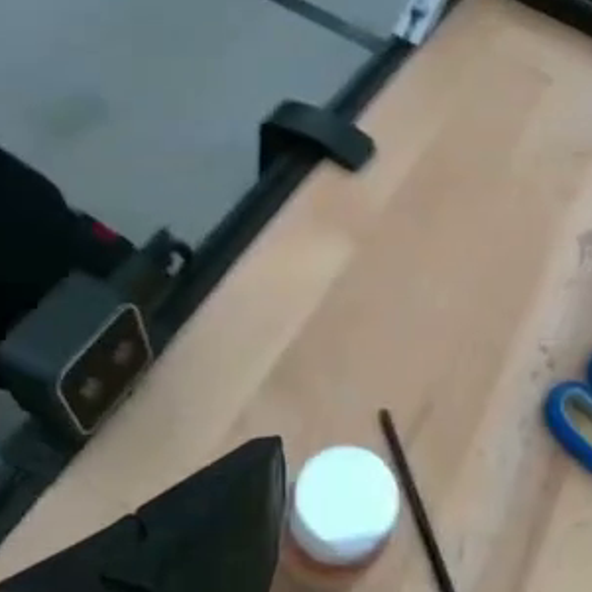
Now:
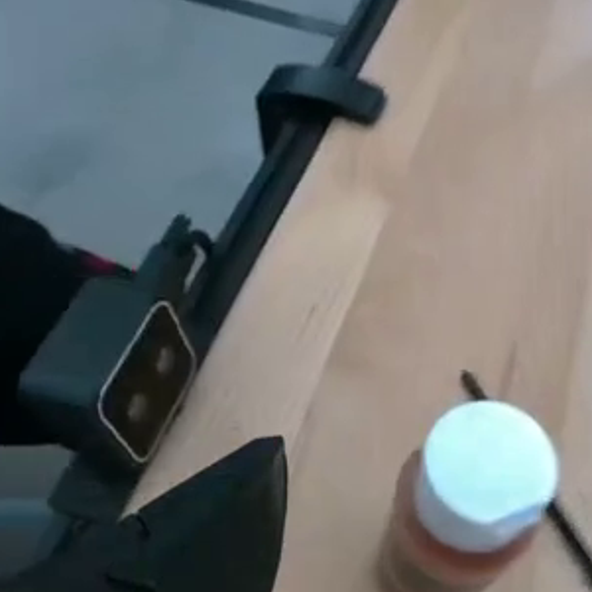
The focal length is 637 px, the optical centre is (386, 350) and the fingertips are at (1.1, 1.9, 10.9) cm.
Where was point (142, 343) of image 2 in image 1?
[106, 336]
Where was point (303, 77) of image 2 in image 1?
[305, 116]
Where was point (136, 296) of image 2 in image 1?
[109, 294]
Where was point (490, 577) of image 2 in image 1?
[341, 585]
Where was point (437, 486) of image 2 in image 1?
[300, 507]
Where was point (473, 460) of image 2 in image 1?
[332, 492]
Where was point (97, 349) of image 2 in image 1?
[65, 335]
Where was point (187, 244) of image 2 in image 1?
[165, 254]
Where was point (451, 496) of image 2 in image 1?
[308, 517]
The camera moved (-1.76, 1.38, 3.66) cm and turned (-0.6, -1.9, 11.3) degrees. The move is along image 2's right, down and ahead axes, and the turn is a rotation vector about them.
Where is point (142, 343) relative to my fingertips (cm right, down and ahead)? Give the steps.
In image 1: (106, 336)
Lens distortion: small
Corrected for the turn = (106, 336) rotated by (0.6, 1.9, -11.3) degrees = (133, 382)
Disparity in y = 382 − 343 = 39 px
Pixels from centre = 382 − 350 = 32 px
Depth = (focal length × move down − pixels from centre × move ahead) / disparity = (637 × 1.38 − 32 × 3.66) / 39 = (879.06 − 117.12) / 39 = 761.94 / 39 = 19.5 cm
Right of the camera = (x − centre x) × depth / focal length = (142 − 386) × 19.5 / 637 = -7.5 cm
Down from the camera = (y − centre y) × depth / focal length = (343 − 350) × 19.5 / 637 = -0.2 cm
Offset = (right, down, depth) − fingertips = (-7.5, -0.2, 19.5) − (1.1, 1.9, 10.9) = (-8.6, -2.1, 8.6) cm
Between the fingers? no
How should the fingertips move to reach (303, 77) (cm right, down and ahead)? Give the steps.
In image 1: (305, 116)
Lens distortion: small
Corrected for the turn = (305, 116) rotated by (0.6, 1.9, -11.3) degrees = (281, 128)
Disparity in y = 128 − 77 = 51 px
Pixels from centre = 128 − 350 = -222 px
Depth = (focal length × move down − pixels from centre × move ahead) / disparity = (637 × 1.38 − (-222) × 3.66) / 51 = (879.06 − (-812.52)) / 51 = 1691.58 / 51 = 33.2 cm
Right of the camera = (x − centre x) × depth / focal length = (303 − 386) × 33.2 / 637 = -4.3 cm
Down from the camera = (y − centre y) × depth / focal length = (77 − 350) × 33.2 / 637 = -14.2 cm
Offset = (right, down, depth) − fingertips = (-4.3, -14.2, 33.2) − (1.1, 1.9, 10.9) = (-5.4, -16.1, 22.3) cm
Between the fingers? no
